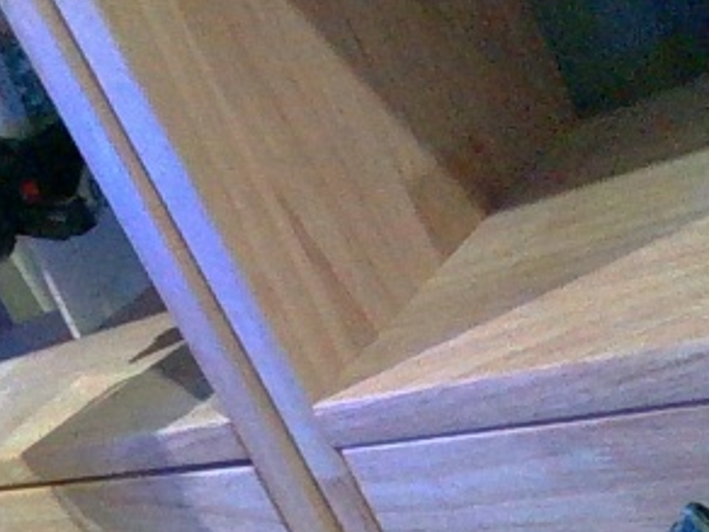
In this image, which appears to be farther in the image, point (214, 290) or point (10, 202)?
point (10, 202)

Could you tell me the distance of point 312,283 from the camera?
1.179 feet

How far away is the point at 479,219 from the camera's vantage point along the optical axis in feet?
1.545

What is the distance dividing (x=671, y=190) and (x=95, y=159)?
0.718 ft

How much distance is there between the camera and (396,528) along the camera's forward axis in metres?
0.355

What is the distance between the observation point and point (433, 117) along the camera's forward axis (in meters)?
0.459

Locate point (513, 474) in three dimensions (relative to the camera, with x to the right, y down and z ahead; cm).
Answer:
(5.0, 6.7, 31.6)

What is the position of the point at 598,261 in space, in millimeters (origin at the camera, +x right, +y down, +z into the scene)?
(84, -1, 358)

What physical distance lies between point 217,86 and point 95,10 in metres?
0.054

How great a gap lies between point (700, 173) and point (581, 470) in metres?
0.150

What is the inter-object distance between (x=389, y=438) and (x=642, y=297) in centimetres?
9.2

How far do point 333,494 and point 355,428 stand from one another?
0.117ft

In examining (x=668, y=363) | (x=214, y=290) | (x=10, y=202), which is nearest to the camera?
(x=668, y=363)

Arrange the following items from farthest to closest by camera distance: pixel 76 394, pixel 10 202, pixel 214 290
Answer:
pixel 76 394 > pixel 10 202 > pixel 214 290

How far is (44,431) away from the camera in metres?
0.487

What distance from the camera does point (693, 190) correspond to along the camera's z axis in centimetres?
38.5

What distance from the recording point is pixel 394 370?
34.3cm

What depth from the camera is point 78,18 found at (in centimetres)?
30.6

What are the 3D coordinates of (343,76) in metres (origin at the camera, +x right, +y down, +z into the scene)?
(-0.006, -0.077, 0.407)

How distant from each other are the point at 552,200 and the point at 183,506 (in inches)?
8.33

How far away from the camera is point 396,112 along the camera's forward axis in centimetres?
43.4

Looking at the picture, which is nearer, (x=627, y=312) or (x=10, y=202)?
(x=627, y=312)
